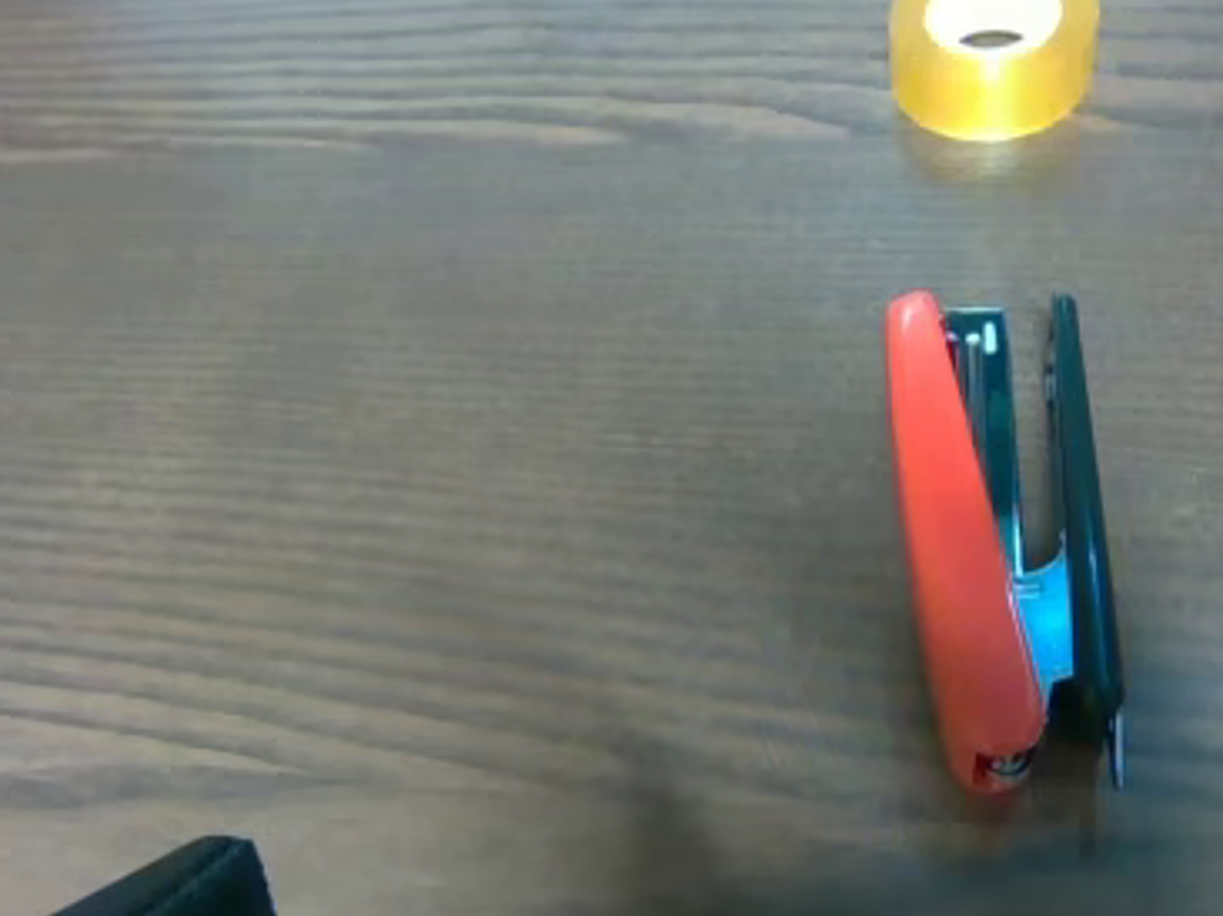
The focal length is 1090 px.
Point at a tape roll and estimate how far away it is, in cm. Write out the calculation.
Position in the image: (1000, 11)
Opposite edges: (890, 45), (1094, 45)
Apparent size = 1094 - 890 = 204 px
True size ≈ 5.0 cm
Distance = focal length · true size / apparent size = 1090 · 5.0 / 204 = 26.7 cm
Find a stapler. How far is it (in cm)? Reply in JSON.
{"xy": [1020, 653], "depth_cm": 17.7}
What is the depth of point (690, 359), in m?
0.251
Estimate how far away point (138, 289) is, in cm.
29.0
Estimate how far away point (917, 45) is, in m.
0.273
